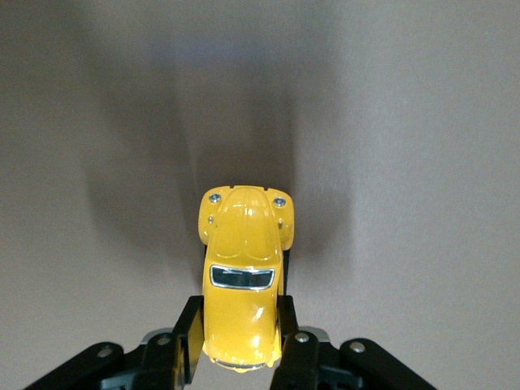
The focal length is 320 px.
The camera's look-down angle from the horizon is 76 degrees.
